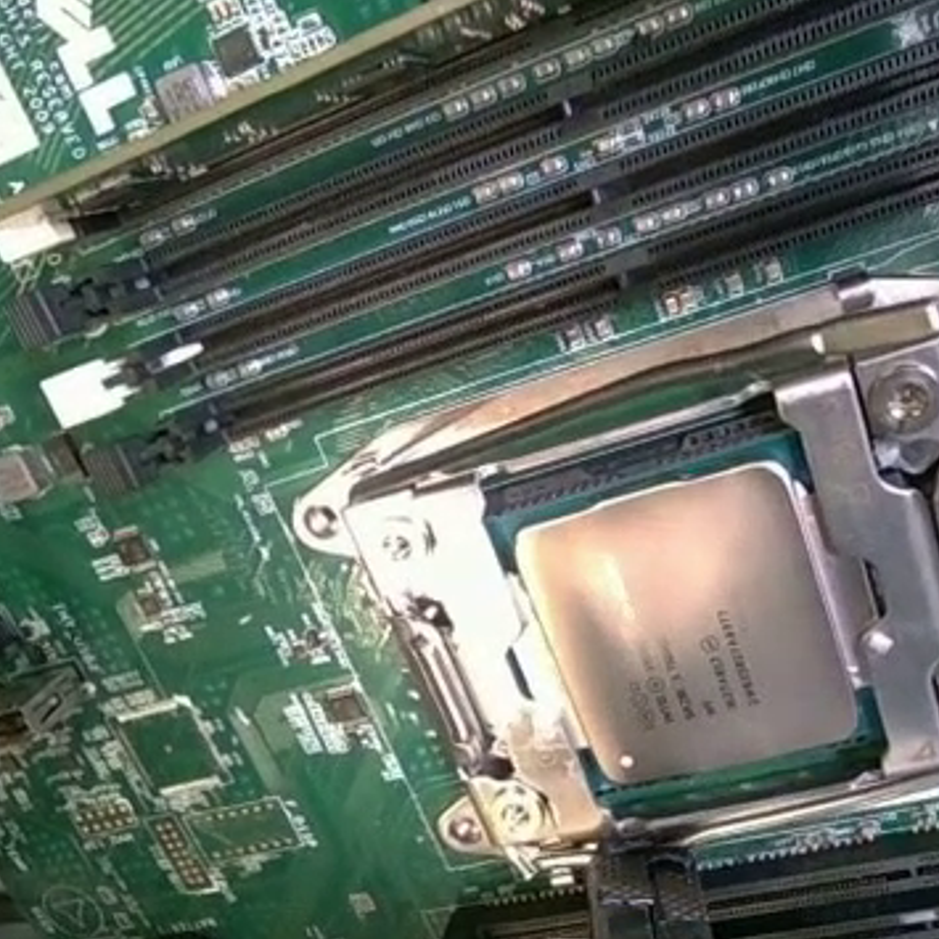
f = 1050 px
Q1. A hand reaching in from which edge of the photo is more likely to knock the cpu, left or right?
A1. right

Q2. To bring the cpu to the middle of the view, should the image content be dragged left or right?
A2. left

